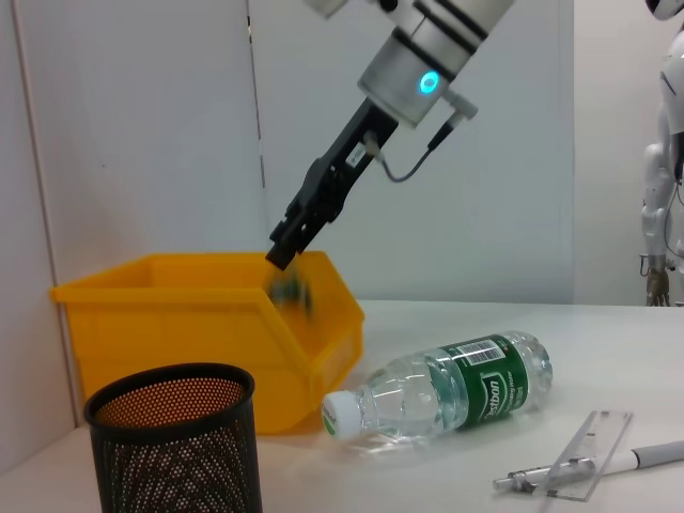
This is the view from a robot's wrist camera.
Operator: Give the depth of the pen holder seen at (x=170, y=449) relative to the camera. Reply in plain English.
Robot: Looks like 29.9cm.
Operator: Check whether the surface at (x=593, y=136) lies at a greater depth than the bottle seen at (x=450, y=384). Return a boolean.
Robot: True
Operator: If I drew a straight line from the bottle seen at (x=450, y=384) to the pen holder seen at (x=170, y=449), how long would it be? Reply in plain English.
Robot: About 22.5cm, straight-line.
Operator: How far off is the surface at (x=433, y=115) from whoever took this picture? Reply in plain English.
Robot: Roughly 80.9cm.
Operator: Estimate the true distance between the surface at (x=280, y=325) and the surface at (x=478, y=378). Reply in plain English.
Robot: 14.6cm or so.
